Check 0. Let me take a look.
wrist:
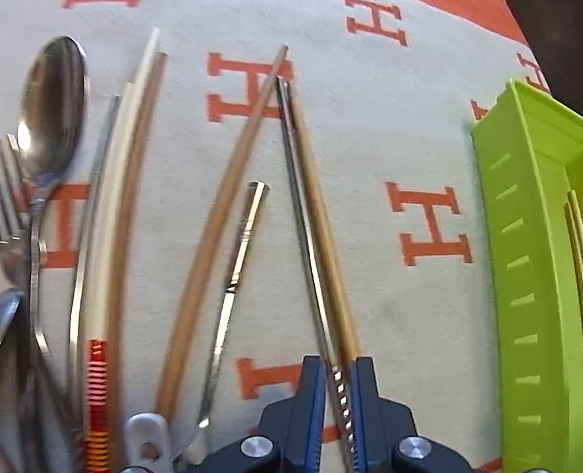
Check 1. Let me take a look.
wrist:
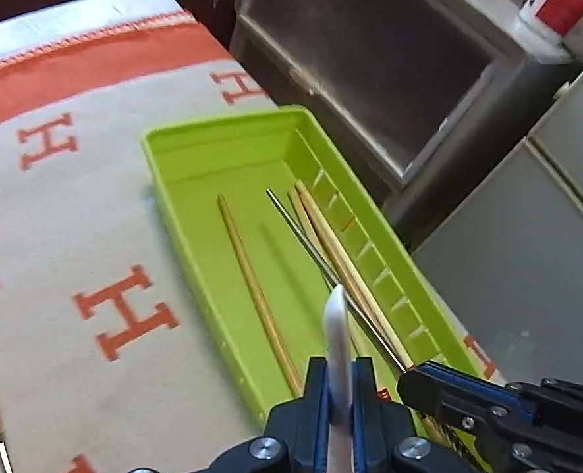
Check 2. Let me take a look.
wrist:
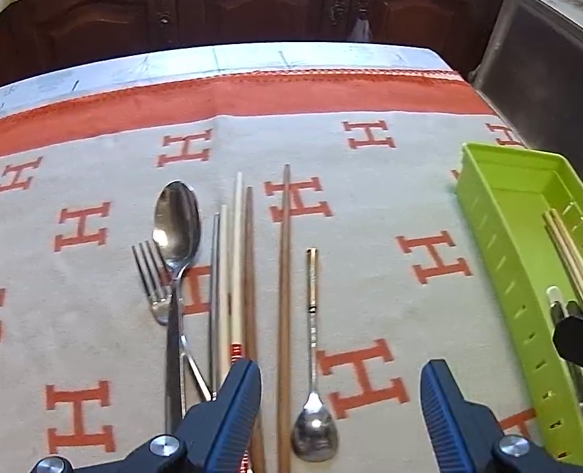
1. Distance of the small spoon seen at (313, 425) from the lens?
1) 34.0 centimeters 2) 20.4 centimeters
2) 20.4 centimeters
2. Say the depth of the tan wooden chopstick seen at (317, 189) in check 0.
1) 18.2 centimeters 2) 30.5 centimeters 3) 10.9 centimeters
1) 18.2 centimeters
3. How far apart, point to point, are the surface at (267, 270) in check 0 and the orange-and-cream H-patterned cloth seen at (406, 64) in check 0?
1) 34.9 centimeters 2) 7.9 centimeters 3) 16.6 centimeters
3) 16.6 centimeters
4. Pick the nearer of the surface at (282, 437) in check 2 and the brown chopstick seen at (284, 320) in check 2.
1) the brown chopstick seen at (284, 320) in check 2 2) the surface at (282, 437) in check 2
2) the surface at (282, 437) in check 2
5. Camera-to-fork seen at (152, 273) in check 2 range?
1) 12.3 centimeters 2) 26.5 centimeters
2) 26.5 centimeters
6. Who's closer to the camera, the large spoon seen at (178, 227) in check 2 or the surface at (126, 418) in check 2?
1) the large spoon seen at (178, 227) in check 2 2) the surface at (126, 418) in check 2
2) the surface at (126, 418) in check 2
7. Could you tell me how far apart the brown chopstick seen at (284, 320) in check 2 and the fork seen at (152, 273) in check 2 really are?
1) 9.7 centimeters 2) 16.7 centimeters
1) 9.7 centimeters
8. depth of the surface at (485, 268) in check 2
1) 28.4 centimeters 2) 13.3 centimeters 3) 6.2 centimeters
1) 28.4 centimeters
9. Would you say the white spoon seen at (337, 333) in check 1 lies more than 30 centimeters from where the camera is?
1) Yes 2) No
2) No
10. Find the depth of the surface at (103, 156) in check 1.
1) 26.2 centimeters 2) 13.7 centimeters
1) 26.2 centimeters
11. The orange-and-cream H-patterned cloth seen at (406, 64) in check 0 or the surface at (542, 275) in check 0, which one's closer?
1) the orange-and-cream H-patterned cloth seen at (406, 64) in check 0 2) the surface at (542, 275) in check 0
2) the surface at (542, 275) in check 0
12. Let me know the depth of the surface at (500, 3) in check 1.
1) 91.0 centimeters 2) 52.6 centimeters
2) 52.6 centimeters
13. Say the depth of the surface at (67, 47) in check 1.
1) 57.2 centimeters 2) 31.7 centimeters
2) 31.7 centimeters
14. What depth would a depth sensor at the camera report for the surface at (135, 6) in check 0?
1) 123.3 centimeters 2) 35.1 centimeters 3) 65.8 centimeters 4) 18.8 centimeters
4) 18.8 centimeters
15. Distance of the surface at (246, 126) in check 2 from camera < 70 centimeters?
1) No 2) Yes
2) Yes
